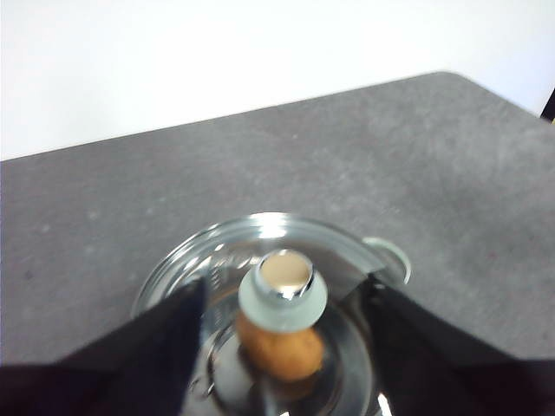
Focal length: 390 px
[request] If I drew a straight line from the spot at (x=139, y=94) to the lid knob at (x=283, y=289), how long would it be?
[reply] 0.557m
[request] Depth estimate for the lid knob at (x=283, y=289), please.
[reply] 0.284m
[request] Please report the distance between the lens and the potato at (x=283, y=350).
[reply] 0.352m
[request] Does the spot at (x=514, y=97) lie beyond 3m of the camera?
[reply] nope
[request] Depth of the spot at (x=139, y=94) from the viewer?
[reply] 0.704m
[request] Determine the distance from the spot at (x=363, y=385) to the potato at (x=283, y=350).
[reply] 0.096m
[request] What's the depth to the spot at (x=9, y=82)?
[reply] 0.593m
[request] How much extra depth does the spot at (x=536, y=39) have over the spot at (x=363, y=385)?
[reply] 0.791m
